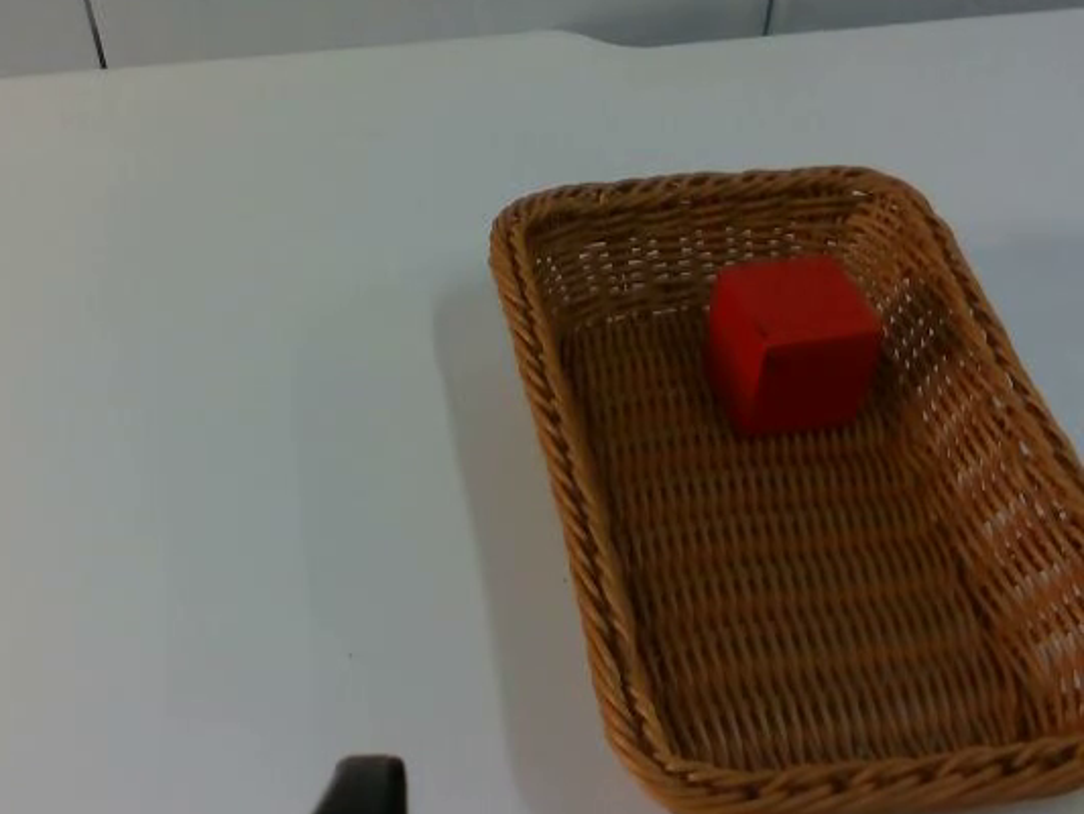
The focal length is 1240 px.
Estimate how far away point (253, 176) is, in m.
0.661
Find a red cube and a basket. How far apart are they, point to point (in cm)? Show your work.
Red cube: at (792, 351), depth ≈ 47.6 cm
Basket: at (832, 617), depth ≈ 45.8 cm
Gap in the image plane ≈ 10.0 cm
Depth gap = 47.6 - 45.8 = 1.8 cm
Distance = sqrt(gap in the image plane^2 + depth gap^2) = sqrt(10.0^2 + 1.8^2) = 10.2 cm
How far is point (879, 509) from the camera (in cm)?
49.0
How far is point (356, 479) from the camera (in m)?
0.521
